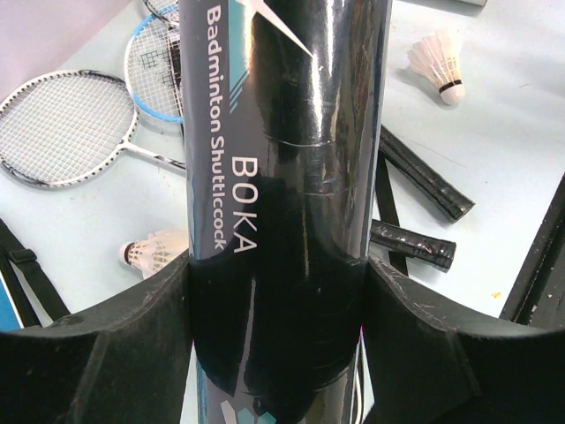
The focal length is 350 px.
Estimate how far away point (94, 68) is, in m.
0.54
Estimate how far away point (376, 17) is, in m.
0.10
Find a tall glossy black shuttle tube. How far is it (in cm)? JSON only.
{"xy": [283, 74], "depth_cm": 8.8}
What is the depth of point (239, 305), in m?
0.10
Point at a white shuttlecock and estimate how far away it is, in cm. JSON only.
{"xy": [434, 56], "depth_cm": 42.0}
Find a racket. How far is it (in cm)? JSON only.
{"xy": [452, 202], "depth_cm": 35.8}
